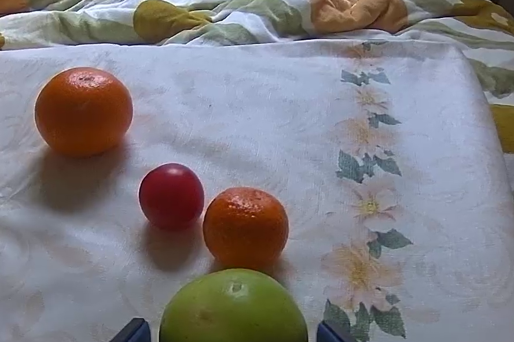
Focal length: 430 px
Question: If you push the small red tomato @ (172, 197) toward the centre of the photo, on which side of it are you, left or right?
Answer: left

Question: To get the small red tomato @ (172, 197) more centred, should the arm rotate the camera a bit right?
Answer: no

